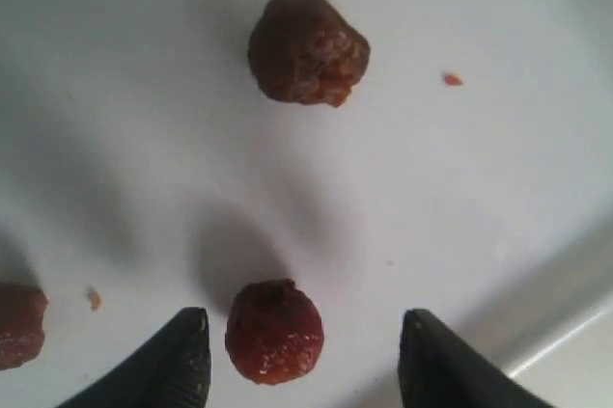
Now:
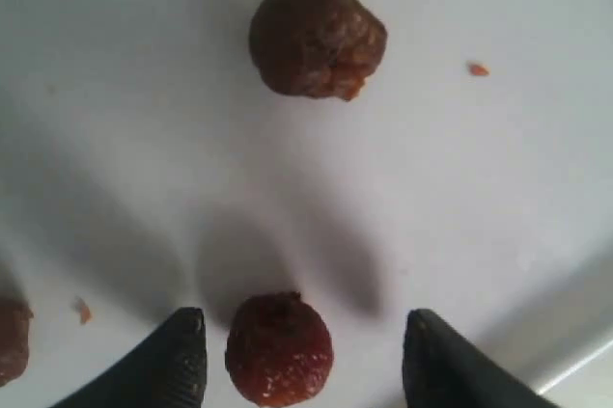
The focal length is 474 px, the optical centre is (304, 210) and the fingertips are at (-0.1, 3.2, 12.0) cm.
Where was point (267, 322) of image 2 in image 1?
[263, 307]
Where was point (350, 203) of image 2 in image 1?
[339, 199]
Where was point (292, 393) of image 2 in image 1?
[286, 370]
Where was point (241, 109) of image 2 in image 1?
[239, 114]
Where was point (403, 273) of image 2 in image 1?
[387, 264]
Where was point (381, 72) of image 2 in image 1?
[366, 81]
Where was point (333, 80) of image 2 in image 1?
[322, 89]
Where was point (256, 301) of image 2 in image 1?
[253, 288]
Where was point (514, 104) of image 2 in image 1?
[486, 110]
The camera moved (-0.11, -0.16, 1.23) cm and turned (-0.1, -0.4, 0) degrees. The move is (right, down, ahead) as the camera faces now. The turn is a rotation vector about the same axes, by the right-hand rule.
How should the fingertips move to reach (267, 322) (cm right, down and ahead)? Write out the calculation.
Same point in image 1: (263, 307)
Lens distortion: small
With the camera's turn undone = (263, 307) rotated by (0.1, 0.4, 0) degrees = (266, 306)
Shift in y = 306 - 322 = -16 px
Pixels from centre = 306 - 210 = 96 px
Depth = (focal length * move down - pixels from centre * move ahead) / shift = (474 * (-0.16) - 96 * 1.23) / (-16) = (-75.84 - 118.08) / (-16) = -193.92 / (-16) = 12.1 cm
Right of the camera = (x - centre x) * depth / focal length = (267 - 304) * 12.1 / 474 = -0.9 cm
Down from the camera = (y - centre y) * depth / focal length = (322 - 210) * 12.1 / 474 = 2.9 cm
From the fingertips = (right, down, depth) - fingertips = (-0.9, 2.9, 12.1) - (-0.1, 3.2, 12.0) = (-0.8, -0.3, 0.1) cm
Between the fingers? yes
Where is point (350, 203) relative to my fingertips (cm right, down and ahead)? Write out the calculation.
Same point in image 1: (339, 199)
Lens distortion: small
With the camera's turn undone = (339, 199) rotated by (0.1, 0.4, 0) degrees = (342, 198)
Shift in x = 342 - 350 = -8 px, too small to triangulate
Estimated depth ~ 12.6 cm
Right of the camera = (x - centre x) * depth / focal length = (350 - 304) * 12.6 / 474 = 1.2 cm
Down from the camera = (y - centre y) * depth / focal length = (203 - 210) * 12.6 / 474 = -0.2 cm
From the fingertips = (right, down, depth) - fingertips = (1.2, -0.2, 12.6) - (-0.1, 3.2, 12.0) = (1.3, -3.4, 0.6) cm
Between the fingers? no
